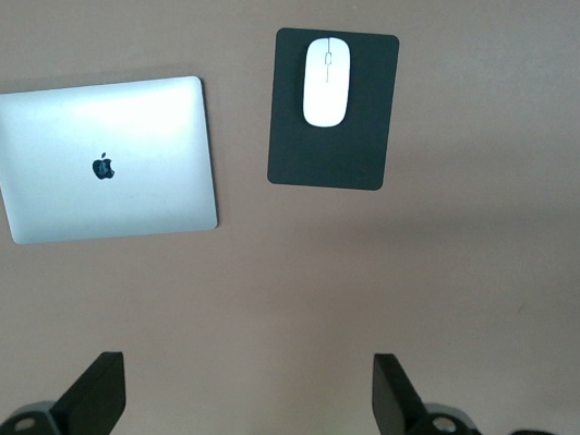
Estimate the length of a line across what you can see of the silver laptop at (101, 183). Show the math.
True size: about 21.1 cm
Edges: (92, 86), (106, 236)
Size in the image = sqrt((106 - 92)^2 + (236 - 86)^2) = 151 px
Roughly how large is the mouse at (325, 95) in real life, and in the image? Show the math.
True size: about 11.3 cm
Edges: (323, 127), (329, 38)
Size in the image = sqrt((329 - 323)^2 + (127 - 38)^2) = 89 px
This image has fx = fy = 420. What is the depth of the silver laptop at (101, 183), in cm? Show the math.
Depth = focal length * true size / size in the image = 420 * 21.1 / 151 = 58.7 cm
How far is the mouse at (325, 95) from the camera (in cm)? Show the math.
Depth = focal length * true size / size in the image = 420 * 11.3 / 89 = 53.3 cm
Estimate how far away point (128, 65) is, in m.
0.570
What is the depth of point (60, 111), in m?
0.577
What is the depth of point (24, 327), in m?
0.660
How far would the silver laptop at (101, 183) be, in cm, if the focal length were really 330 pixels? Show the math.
Depth = focal length * true size / size in the image = 330 * 21.1 / 151 = 46.1 cm
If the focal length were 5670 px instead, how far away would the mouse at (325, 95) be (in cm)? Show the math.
Depth = focal length * true size / size in the image = 5670 * 11.3 / 89 = 719.9 cm
